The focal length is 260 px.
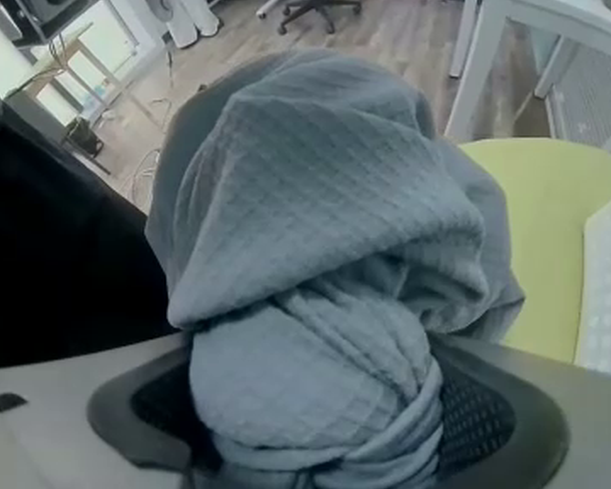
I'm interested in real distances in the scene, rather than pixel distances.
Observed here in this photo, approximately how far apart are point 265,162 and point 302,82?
38 millimetres

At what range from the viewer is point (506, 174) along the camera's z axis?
7.94 inches

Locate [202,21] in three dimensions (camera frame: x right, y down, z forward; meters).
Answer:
(-0.905, -1.840, 1.610)

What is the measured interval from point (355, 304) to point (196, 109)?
4.04 inches

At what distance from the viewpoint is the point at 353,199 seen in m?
0.074

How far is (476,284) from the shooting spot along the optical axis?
8.9cm

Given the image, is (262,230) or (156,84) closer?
(262,230)

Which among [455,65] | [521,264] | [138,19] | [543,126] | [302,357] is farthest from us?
[138,19]

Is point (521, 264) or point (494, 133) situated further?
point (494, 133)

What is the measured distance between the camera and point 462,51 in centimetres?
95.1

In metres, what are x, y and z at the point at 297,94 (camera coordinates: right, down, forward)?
(-0.003, -0.054, 0.082)

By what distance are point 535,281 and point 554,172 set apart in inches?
4.70

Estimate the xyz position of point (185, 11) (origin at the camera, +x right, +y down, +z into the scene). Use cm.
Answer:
(-104.2, -189.5, 151.9)

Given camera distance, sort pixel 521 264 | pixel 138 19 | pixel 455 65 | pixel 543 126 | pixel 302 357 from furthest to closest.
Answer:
pixel 138 19 > pixel 455 65 > pixel 543 126 > pixel 521 264 > pixel 302 357

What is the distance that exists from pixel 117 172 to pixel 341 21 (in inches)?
73.63

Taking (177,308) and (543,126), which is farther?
(543,126)

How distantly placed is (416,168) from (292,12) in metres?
2.181

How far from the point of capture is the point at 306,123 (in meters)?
0.072

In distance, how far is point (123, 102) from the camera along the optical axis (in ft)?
5.509

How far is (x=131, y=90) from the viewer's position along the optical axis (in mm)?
1726

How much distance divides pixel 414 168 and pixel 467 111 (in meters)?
0.724

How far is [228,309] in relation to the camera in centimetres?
7.7

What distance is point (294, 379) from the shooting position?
7.0 cm
